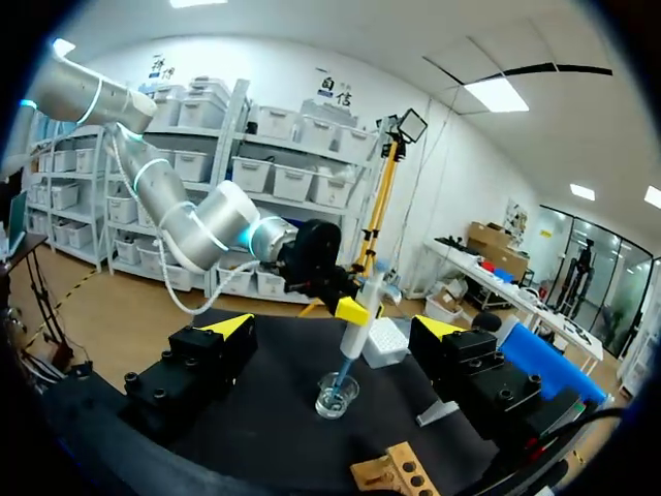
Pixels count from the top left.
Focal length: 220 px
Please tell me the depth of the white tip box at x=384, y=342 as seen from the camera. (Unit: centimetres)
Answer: 47.8 cm
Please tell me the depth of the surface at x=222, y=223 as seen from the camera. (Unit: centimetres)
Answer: 33.3 cm
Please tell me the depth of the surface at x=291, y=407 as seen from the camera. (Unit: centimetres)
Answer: 31.4 cm
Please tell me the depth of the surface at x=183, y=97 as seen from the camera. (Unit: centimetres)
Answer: 110.5 cm
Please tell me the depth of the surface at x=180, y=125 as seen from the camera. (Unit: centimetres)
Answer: 118.0 cm
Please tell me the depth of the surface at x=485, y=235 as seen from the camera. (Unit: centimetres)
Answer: 262.1 cm
